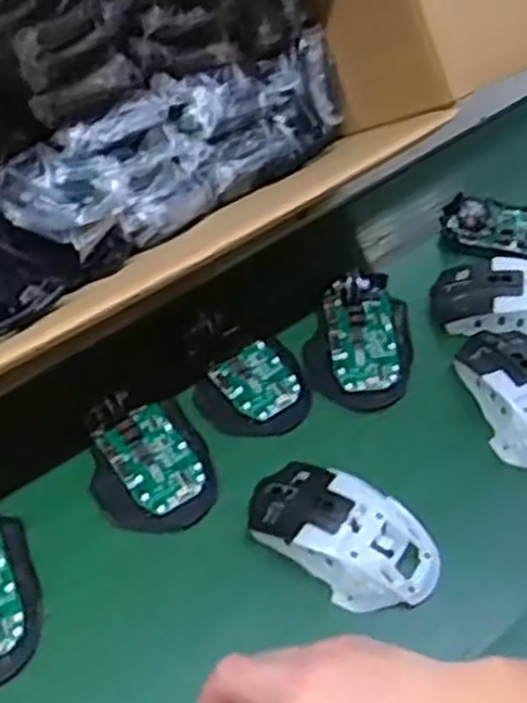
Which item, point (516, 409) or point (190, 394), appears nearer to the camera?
point (516, 409)

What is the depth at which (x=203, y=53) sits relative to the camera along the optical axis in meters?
0.56

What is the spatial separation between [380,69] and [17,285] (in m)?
0.28

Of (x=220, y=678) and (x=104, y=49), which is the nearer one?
(x=220, y=678)

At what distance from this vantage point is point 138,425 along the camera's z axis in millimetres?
543

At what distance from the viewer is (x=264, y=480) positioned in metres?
0.51

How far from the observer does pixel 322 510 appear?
468 mm

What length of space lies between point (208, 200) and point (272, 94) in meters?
0.10

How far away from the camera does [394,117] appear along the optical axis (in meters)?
0.58

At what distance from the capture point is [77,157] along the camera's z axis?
52.9cm

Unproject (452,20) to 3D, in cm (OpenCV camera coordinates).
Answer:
(15.2, -26.4, 66.8)

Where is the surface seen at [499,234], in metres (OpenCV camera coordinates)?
(0.181, -0.089, 0.632)

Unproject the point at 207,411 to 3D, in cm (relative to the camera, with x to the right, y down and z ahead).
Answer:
(-3.6, 4.0, 55.6)

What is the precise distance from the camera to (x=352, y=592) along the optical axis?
465mm

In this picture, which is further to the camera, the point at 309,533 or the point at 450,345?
the point at 450,345

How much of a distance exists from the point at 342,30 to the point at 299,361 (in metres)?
0.23

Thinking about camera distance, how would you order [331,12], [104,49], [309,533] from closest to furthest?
[309,533]
[104,49]
[331,12]

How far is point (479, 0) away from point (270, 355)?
0.32 m

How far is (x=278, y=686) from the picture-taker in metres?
0.37

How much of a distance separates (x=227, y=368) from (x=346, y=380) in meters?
0.08

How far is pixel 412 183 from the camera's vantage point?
85.3cm

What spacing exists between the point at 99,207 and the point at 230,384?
142 mm

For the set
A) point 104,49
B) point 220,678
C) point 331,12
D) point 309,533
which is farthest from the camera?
point 331,12
